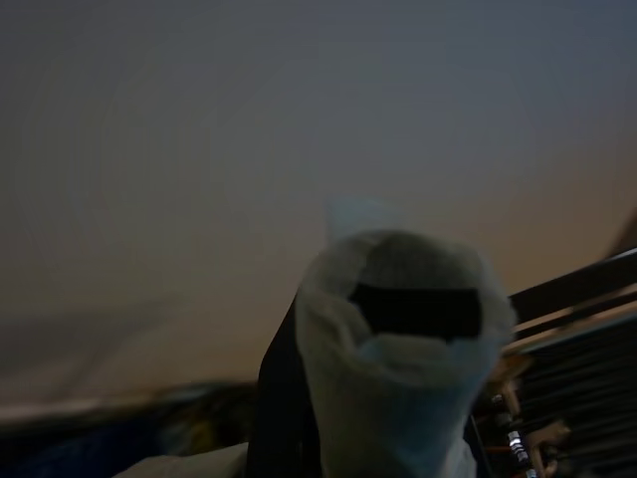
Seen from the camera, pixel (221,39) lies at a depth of 7.8 in.
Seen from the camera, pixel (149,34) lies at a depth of 7.3 in.
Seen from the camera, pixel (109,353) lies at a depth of 18.9 in.
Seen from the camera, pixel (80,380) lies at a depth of 20.7 in.
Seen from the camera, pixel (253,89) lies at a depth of 9.0 in.
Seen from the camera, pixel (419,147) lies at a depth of 12.8 in.
